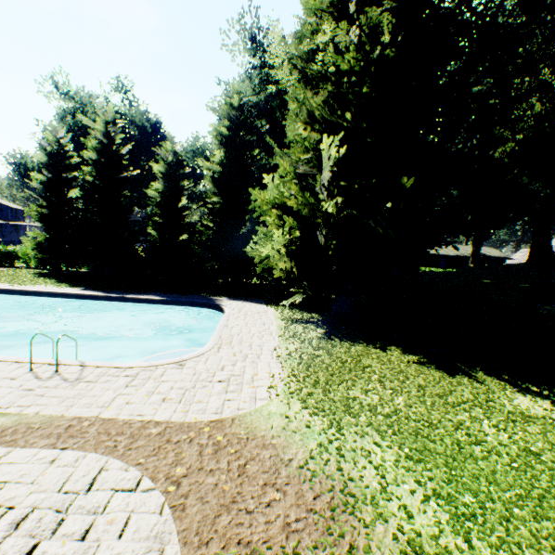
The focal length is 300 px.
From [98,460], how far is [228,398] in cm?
295

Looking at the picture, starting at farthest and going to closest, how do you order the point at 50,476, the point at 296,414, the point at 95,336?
the point at 95,336 → the point at 296,414 → the point at 50,476

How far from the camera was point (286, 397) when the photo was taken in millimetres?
7485

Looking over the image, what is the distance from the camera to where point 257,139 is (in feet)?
100.0

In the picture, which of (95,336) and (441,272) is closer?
(95,336)

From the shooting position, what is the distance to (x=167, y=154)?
2561 centimetres

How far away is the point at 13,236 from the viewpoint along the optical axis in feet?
219

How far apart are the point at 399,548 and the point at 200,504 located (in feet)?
8.90

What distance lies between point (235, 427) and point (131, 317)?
48.0ft

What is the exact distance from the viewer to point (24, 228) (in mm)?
72753

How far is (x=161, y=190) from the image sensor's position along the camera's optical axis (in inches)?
967

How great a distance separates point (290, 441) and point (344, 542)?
6.73 feet

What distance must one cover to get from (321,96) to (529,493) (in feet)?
59.2

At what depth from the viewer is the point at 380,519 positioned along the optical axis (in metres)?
4.26

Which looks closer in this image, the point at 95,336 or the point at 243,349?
the point at 243,349

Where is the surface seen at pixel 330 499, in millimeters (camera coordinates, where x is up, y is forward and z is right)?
(-3411, 4517, 812)

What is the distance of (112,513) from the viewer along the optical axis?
3.95 metres

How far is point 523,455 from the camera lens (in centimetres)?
591

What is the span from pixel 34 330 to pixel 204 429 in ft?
59.6

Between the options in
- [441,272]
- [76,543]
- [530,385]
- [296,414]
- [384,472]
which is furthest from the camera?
[441,272]

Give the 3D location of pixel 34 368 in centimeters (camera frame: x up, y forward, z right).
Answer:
(-249, 785, -660)

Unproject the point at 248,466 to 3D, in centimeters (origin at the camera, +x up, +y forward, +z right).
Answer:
(-325, 504, -51)
